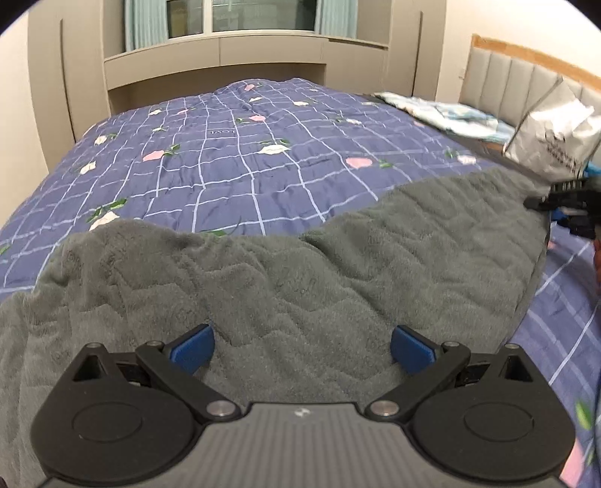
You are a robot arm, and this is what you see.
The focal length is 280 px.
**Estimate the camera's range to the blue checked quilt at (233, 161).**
About 39.6 centimetres

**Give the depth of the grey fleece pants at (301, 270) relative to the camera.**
About 18.9 centimetres

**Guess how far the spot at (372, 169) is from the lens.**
About 35.7 centimetres

